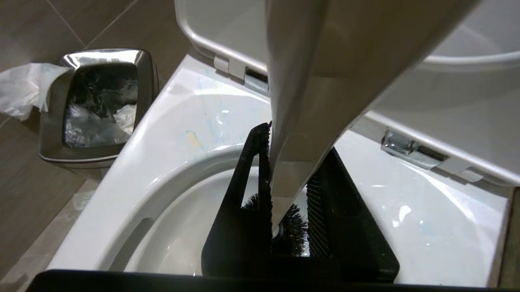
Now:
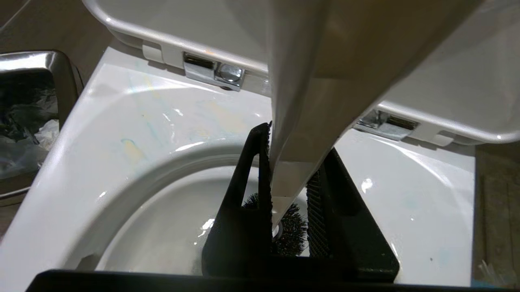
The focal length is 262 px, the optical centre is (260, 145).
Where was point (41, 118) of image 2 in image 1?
[119, 102]
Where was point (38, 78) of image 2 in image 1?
[125, 71]
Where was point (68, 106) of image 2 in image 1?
[146, 96]
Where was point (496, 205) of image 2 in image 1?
out of view
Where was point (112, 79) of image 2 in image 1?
[187, 81]
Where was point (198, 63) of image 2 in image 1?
[257, 77]
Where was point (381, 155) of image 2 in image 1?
[408, 180]
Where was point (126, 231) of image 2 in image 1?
[176, 206]
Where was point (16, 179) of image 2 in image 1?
[98, 149]
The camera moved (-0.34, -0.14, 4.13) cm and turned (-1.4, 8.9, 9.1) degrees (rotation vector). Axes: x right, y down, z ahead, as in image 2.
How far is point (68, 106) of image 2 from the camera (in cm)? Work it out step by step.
In image 1: (146, 96)
Lens distortion: small
With the camera's turn undone = (146, 96) rotated by (1.4, -8.9, -9.1) degrees = (85, 109)
Shift in x = 85 − 68 = 17 px
Pixels from centre = 85 − 260 = -175 px
Depth = (focal length × move right − pixels from centre × move ahead) / shift = (262 × (-0.34) − (-175) × 4.13) / 17 = (-89.08 − (-722.75)) / 17 = 633.67 / 17 = 37.3 cm
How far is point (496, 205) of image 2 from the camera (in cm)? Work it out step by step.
In image 1: out of view, so can't triangulate
Depth ≈ 68.4 cm
